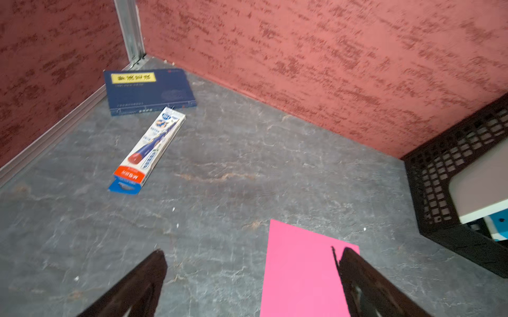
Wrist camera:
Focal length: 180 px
Relative to where the gripper currently aims, the paper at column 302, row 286 lies 4 inches right and 10 inches down.
With respect to the fingers, the small boxed package at column 131, row 174 is located on the left.
For the fingertips to be even with the small boxed package at column 131, row 174, the arm must advance 8 inches.
